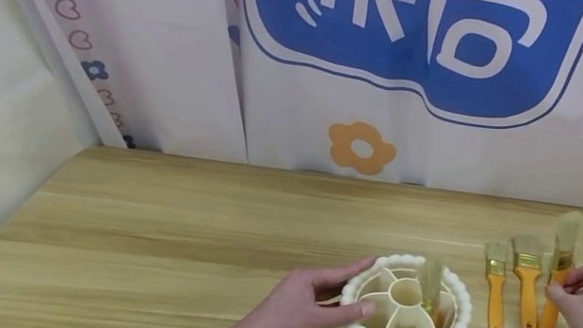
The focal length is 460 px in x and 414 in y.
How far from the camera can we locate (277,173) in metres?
0.741

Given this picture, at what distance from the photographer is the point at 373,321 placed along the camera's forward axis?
0.401 meters

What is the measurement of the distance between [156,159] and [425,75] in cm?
43.0

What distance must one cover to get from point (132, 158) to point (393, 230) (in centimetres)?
40.4

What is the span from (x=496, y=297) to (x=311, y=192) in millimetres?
313

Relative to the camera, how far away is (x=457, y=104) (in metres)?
0.571

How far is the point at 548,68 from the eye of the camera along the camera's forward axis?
1.611ft

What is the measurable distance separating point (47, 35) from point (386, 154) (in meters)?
0.439

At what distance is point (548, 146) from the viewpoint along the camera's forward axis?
1.891ft

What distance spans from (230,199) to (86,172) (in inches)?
8.02

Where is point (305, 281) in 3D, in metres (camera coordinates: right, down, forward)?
(0.010, 0.114, 0.405)

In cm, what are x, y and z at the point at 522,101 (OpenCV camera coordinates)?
(28.1, -9.2, 53.1)

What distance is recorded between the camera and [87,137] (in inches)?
31.18

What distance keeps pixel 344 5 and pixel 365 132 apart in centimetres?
18.3

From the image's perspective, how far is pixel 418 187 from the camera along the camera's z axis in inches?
27.74

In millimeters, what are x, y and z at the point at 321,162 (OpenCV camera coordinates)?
(46, -3, 732)

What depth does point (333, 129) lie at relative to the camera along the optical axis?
68.4 centimetres

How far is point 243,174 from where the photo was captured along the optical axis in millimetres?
737
